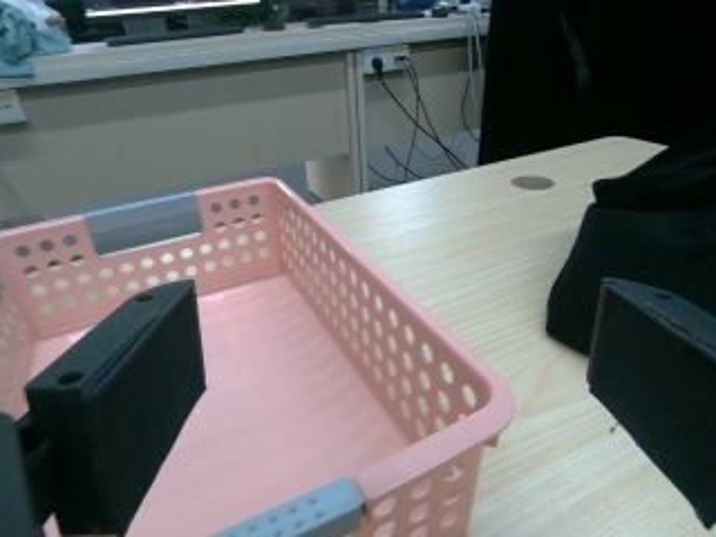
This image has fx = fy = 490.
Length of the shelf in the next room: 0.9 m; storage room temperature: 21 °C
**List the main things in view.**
A pink basket with grey handles, a black fabric item, two dark gripper fingers, power cables and desks are in view.

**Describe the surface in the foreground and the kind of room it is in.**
A light wood-look table in an office or lab

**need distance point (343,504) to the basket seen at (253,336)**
21.7 centimeters.

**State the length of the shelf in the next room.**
0.9 m

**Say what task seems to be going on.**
Possibly picking up the black fabric item

